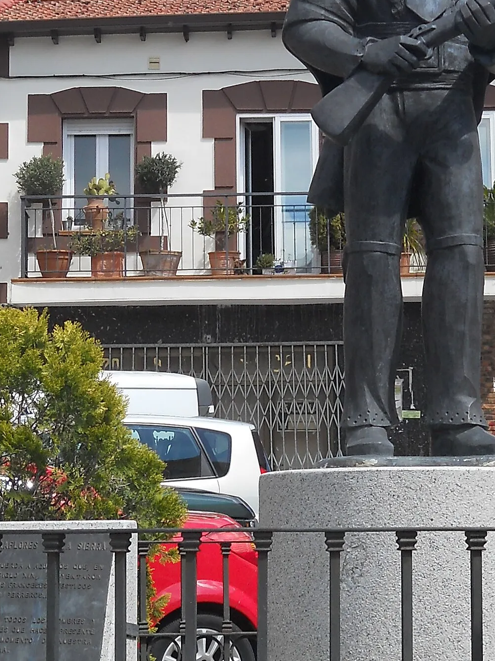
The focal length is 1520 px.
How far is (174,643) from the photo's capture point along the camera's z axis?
25.7 feet

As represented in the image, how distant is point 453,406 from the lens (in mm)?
5646

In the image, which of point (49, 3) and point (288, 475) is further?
point (49, 3)

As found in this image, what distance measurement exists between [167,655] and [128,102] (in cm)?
1622

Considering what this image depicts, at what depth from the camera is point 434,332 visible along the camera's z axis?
18.9 ft

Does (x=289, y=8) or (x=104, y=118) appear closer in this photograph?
(x=289, y=8)

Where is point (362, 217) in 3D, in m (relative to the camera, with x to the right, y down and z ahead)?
(0.44, -0.43, 5.76)

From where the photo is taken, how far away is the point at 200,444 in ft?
44.4

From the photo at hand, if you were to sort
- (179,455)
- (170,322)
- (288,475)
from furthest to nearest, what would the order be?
(170,322)
(179,455)
(288,475)

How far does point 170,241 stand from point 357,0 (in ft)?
56.7

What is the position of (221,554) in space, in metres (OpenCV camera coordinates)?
(-0.13, 1.15, 7.86)

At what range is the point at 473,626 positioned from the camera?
14.7 ft

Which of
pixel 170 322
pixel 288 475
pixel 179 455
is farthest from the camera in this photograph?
pixel 170 322

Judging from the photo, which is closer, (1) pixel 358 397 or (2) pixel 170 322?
(1) pixel 358 397

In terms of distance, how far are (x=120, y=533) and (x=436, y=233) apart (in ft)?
6.46

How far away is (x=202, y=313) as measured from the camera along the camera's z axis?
75.0 feet

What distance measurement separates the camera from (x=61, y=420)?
6.75 metres

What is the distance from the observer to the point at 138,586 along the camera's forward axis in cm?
534

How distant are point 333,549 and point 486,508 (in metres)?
0.82

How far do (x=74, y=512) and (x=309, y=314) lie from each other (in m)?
16.3

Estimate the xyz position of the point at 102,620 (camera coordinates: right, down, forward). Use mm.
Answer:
(-475, 949, 5025)

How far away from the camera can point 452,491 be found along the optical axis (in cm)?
503

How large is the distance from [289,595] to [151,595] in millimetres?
2046
